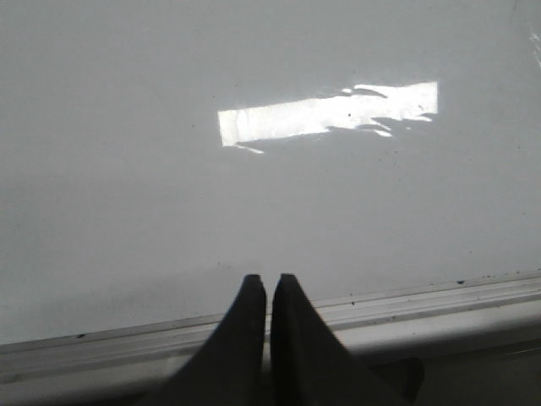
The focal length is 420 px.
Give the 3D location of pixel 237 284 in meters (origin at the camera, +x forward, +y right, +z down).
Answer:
(0.162, -0.013, 0.038)

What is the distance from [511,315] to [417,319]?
0.113 ft

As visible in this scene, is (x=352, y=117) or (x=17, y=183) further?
(x=352, y=117)

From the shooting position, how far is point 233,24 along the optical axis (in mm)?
183

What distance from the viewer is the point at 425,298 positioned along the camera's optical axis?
15.6 centimetres

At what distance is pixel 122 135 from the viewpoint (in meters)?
0.168

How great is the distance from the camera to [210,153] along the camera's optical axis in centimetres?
17.1

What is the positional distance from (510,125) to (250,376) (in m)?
0.173

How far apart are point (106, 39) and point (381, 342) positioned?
0.159m

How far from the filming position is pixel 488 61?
0.193 meters

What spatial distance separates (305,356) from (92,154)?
12.6cm

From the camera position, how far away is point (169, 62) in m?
0.176

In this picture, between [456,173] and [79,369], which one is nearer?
[79,369]

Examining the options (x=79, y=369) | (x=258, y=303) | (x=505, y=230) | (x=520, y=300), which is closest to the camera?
(x=258, y=303)

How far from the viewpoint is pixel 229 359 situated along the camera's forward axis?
0.073 m

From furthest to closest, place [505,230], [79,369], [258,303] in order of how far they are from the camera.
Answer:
[505,230] > [79,369] > [258,303]

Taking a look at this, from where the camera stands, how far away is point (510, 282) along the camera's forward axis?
0.162 m

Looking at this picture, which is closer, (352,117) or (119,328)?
(119,328)

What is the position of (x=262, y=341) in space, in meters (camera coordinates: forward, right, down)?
(0.082, -0.002, 0.030)

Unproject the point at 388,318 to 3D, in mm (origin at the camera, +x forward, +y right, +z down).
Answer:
(149, 42, 47)

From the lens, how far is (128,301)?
155 millimetres

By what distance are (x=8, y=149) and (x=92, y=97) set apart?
3.7cm

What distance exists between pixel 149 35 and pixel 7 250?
101 mm
